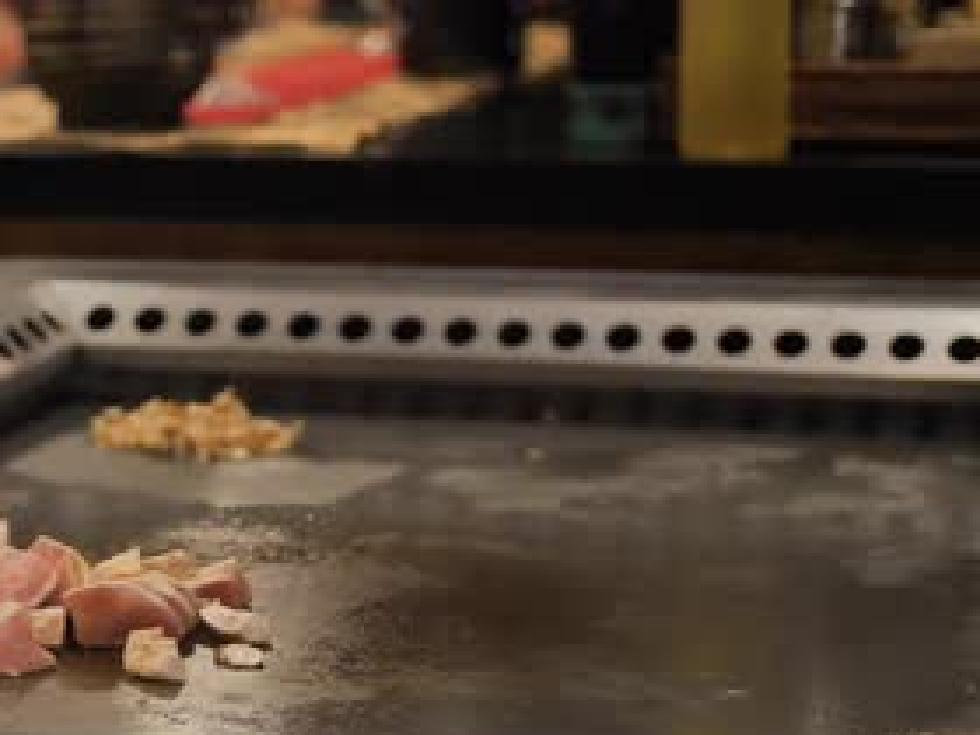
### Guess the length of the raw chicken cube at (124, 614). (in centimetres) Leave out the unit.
6.0

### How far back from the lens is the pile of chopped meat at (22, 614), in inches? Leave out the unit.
69.6

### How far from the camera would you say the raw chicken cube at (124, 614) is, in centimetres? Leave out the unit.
178.0

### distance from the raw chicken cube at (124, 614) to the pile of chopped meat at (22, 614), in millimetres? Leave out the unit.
49

